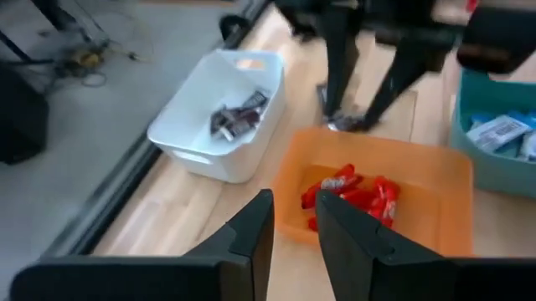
Input: Lateral shift needed to align the end effector with the orange tray located at (430, 170) (centimetres)? Format: JSON Use signs: + is right.
Output: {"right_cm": 16.6}
Input: How far is the teal tray located at (505, 175) from the end of the gripper fingers (centimetres)? Format: JSON
Output: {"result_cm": 26.3}
